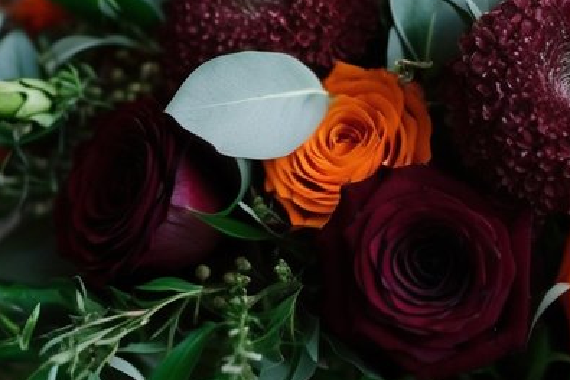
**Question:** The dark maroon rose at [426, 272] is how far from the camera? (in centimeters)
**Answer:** About 60 centimeters

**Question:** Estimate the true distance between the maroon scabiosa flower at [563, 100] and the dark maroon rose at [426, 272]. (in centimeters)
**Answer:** About 6 centimeters

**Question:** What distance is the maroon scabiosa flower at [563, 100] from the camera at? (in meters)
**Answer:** About 0.59 meters

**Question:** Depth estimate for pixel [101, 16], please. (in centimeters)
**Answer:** About 68 centimeters

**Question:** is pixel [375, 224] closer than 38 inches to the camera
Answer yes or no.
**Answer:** Yes

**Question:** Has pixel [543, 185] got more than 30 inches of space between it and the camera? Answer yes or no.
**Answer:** No

